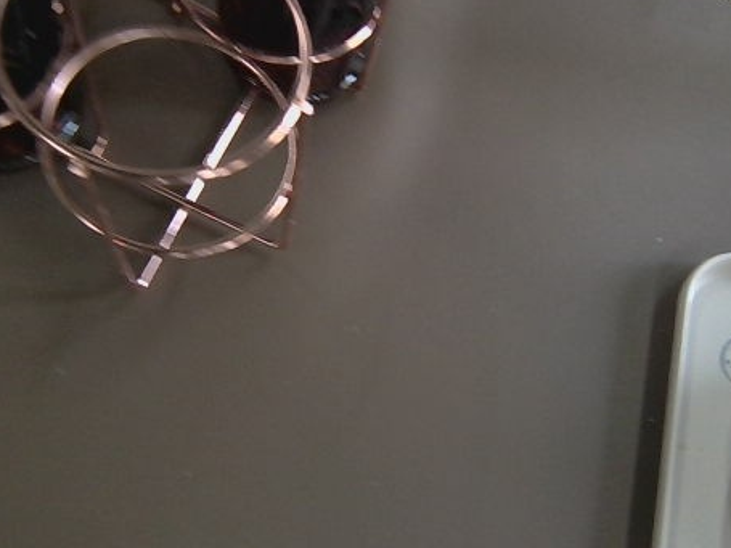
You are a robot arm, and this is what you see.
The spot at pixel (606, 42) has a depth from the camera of 39.8 centimetres.
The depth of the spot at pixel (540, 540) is 31.2 centimetres.
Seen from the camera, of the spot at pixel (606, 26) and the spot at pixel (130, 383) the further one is the spot at pixel (606, 26).
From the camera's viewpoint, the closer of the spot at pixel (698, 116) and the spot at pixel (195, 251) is the spot at pixel (195, 251).
